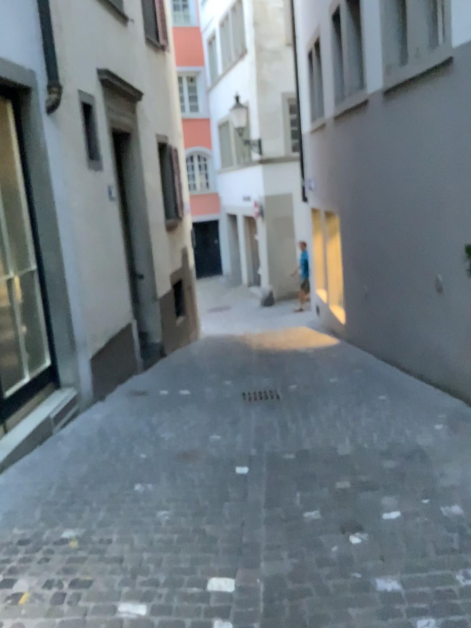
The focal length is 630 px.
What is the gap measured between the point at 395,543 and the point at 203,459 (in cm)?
170

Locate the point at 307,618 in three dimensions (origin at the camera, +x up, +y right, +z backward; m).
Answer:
(-1.11, 0.26, -2.32)

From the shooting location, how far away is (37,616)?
7.94 feet

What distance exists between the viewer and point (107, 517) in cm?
334

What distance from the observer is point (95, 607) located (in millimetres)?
2468

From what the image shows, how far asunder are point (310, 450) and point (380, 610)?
6.57ft

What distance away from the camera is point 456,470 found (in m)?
3.65

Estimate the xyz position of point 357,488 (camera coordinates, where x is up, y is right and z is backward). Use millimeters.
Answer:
(-975, 682, -3542)

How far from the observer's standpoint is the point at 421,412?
4.93 meters

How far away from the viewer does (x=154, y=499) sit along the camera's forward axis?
11.7ft

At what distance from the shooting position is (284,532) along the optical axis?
307 centimetres

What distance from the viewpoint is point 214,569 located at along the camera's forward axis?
107 inches

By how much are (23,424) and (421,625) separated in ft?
11.5

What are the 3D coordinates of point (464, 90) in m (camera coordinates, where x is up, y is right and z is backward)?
(1.63, 1.67, -4.54)

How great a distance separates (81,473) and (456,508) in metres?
2.27

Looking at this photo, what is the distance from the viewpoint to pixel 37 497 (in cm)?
368
